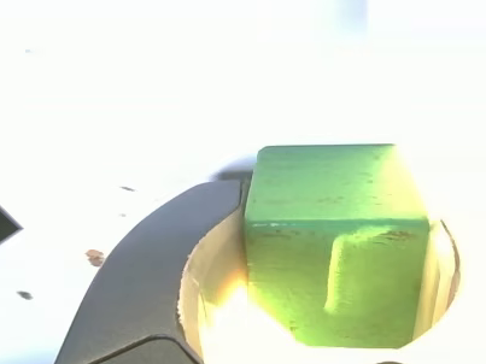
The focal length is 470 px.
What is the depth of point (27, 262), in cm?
16.9
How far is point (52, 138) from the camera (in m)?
0.140
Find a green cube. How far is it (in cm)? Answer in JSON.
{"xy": [335, 227], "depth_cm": 9.7}
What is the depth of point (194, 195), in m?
0.111
